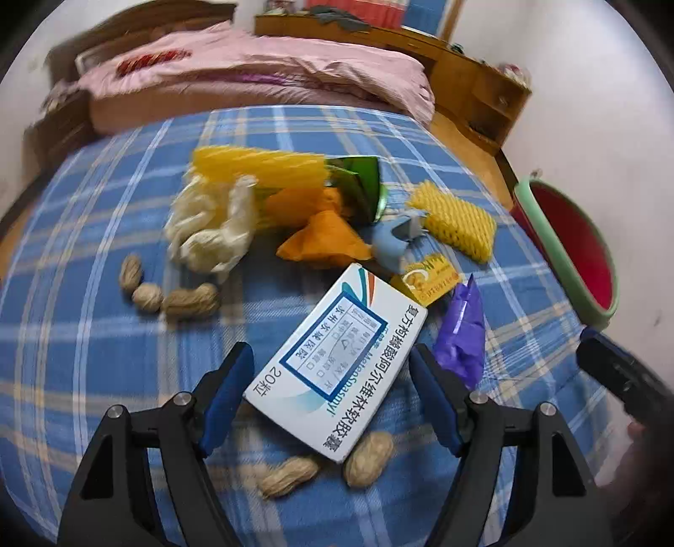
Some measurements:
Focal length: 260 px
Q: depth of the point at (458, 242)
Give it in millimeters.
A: about 183 millimeters
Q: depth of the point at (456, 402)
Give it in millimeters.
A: about 71 millimeters
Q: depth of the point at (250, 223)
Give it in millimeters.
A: about 121 millimeters
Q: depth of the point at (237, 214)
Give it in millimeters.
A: about 116 millimeters
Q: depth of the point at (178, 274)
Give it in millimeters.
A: about 136 millimeters
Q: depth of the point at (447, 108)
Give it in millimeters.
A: about 2195 millimeters
